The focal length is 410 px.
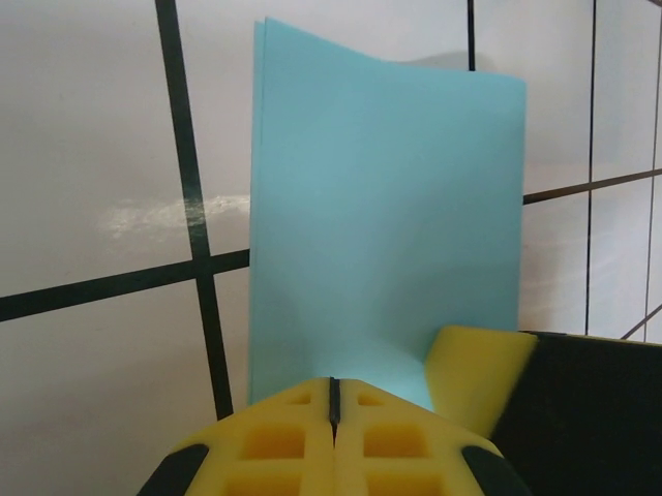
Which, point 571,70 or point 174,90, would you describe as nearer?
point 174,90

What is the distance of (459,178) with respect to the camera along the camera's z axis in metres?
0.135

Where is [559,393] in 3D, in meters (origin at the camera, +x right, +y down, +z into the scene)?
(0.043, 0.027, 0.077)

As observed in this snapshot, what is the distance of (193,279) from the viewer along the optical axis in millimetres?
86

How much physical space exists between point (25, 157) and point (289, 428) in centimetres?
6.4

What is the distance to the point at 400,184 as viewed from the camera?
119 millimetres

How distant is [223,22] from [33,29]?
3.4cm

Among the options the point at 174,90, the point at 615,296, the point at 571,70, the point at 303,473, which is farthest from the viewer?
the point at 615,296

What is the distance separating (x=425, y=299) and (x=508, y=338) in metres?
0.044

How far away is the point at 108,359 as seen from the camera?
0.252 feet

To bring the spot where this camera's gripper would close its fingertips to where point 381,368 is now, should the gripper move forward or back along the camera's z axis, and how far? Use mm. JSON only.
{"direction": "forward", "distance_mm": 27}

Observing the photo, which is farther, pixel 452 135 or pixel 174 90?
pixel 452 135

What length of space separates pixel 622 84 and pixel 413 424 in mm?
237

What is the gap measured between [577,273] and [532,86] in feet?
0.322

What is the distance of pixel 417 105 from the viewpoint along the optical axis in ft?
0.398

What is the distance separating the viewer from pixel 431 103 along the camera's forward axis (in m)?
0.125

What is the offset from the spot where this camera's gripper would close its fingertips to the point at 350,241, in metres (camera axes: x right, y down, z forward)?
(0.004, -0.037, 0.016)

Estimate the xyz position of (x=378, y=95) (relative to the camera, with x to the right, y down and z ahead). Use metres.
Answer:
(0.013, -0.042, 0.112)

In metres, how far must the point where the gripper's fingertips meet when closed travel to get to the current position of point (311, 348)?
0.016

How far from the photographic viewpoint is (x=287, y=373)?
102 millimetres

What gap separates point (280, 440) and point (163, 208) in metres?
0.049

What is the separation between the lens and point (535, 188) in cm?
17.0

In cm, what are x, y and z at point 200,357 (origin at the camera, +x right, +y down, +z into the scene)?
(-2.8, 2.3, 8.8)

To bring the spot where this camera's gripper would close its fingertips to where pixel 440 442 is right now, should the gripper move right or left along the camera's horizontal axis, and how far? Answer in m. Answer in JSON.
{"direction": "right", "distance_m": 0.016}

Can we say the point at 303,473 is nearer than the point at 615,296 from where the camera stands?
Yes

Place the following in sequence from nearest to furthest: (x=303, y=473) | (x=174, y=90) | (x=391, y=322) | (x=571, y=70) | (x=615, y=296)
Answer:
(x=303, y=473)
(x=174, y=90)
(x=391, y=322)
(x=571, y=70)
(x=615, y=296)

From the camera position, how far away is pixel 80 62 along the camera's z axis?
7.0 cm
